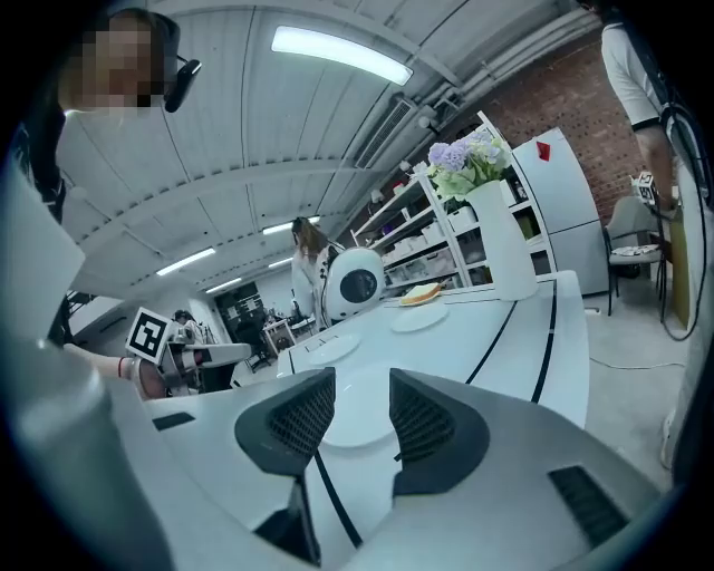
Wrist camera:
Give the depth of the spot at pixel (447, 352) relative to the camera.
236 mm
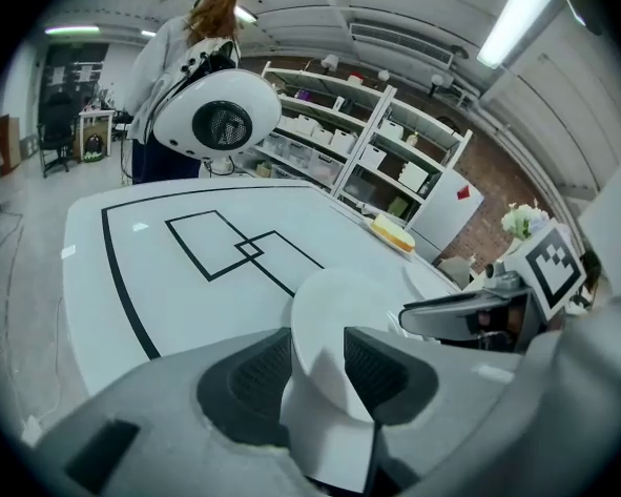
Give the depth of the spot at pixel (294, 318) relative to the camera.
116 mm
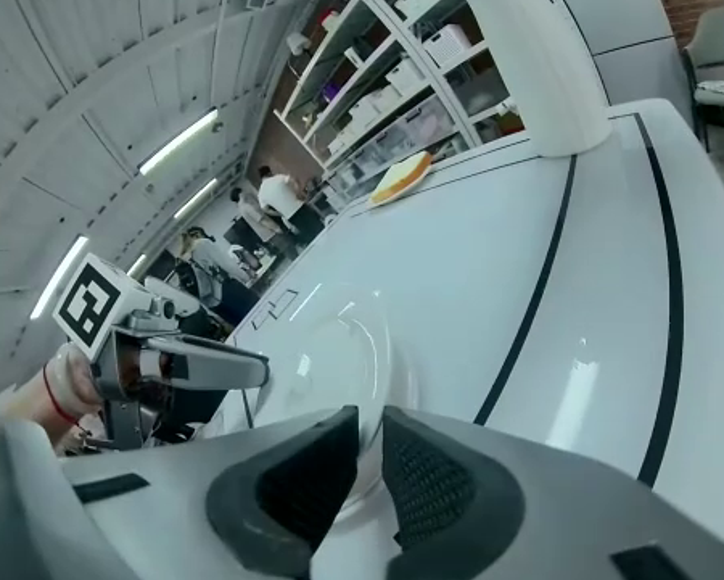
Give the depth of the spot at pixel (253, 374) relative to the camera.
190 mm
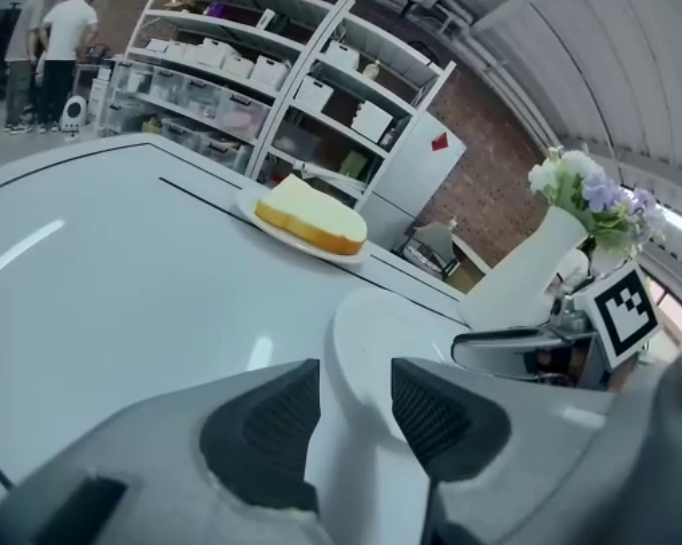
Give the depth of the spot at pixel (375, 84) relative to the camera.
1170 mm
